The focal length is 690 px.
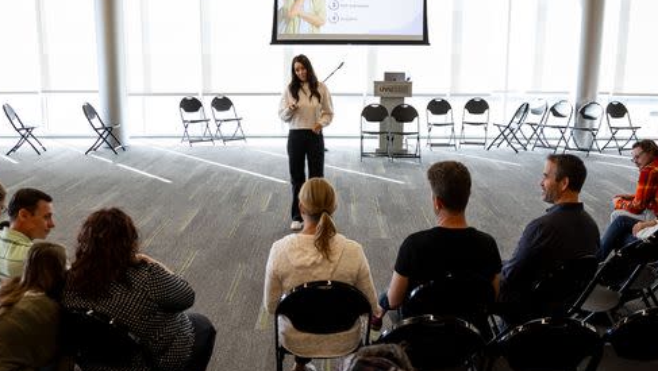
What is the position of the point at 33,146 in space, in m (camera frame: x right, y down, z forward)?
(-4.79, -0.63, 11.11)

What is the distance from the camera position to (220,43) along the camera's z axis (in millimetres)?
12607

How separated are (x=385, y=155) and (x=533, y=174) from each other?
2453mm

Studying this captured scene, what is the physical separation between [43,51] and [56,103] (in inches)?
183

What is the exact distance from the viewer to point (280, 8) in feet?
36.2

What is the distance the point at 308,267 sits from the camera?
321 cm

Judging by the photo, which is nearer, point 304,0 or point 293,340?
point 293,340

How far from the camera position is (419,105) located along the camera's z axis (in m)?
13.0

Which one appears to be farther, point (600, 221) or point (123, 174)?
point (123, 174)

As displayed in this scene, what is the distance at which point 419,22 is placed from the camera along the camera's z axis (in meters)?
11.2

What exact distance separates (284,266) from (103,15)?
364 inches

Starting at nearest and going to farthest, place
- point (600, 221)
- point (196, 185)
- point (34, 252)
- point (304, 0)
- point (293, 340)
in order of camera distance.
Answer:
point (34, 252) < point (293, 340) < point (600, 221) < point (196, 185) < point (304, 0)

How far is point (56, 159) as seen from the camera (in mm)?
10527

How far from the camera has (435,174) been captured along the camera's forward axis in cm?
330

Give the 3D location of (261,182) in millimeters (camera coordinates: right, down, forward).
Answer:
(-879, -32, 8930)

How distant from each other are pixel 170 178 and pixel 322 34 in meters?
3.69

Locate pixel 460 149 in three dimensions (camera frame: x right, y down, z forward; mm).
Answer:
(2227, -614, 11703)

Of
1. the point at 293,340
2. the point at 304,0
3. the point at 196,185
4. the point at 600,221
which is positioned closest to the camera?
the point at 293,340

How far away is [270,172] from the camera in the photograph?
31.7 ft

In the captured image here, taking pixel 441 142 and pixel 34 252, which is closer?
pixel 34 252

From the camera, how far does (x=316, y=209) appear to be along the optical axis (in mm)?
3428

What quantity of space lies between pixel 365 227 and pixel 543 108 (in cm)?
628

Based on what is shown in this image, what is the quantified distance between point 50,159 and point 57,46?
3.23 meters
